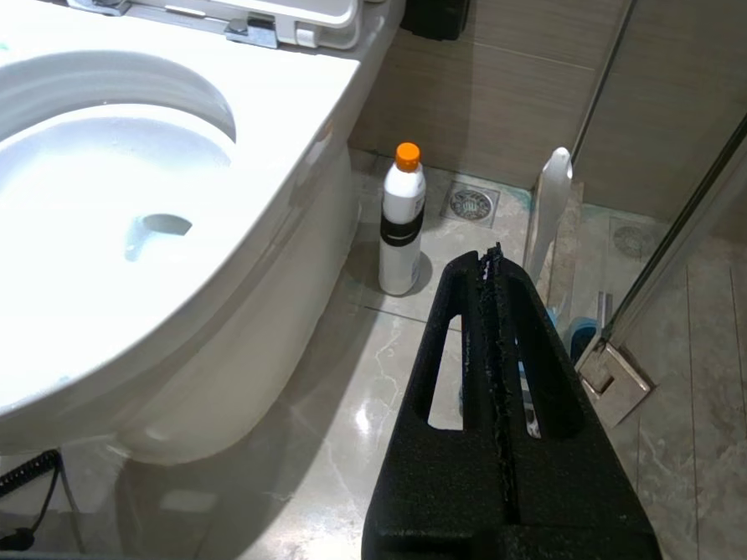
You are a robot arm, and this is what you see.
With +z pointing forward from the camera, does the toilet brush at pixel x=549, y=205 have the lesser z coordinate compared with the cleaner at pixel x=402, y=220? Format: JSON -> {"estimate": "yes"}
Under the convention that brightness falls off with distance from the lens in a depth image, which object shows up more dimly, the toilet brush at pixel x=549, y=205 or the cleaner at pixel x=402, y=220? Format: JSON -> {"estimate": "the cleaner"}
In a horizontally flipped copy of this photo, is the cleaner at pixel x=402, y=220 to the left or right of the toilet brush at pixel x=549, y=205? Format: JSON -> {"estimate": "right"}
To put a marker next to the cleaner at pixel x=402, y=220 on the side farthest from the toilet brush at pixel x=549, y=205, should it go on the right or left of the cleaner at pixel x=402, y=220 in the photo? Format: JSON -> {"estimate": "left"}
